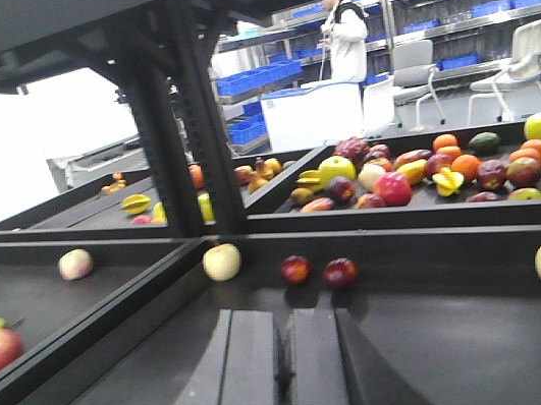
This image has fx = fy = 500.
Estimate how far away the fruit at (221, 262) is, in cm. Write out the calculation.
Real size ~ 8.5 cm
Edge pixels: (205, 271), (240, 254)
Apparent size = sqrt((240 - 205)**2 + (271 - 254)**2) = 39 px
Distance = focal length * real size / apparent size = 500 * 8.5 / 39 = 109.0 cm
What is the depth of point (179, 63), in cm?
108.8
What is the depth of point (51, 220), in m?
2.10
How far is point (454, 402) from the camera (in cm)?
62.8
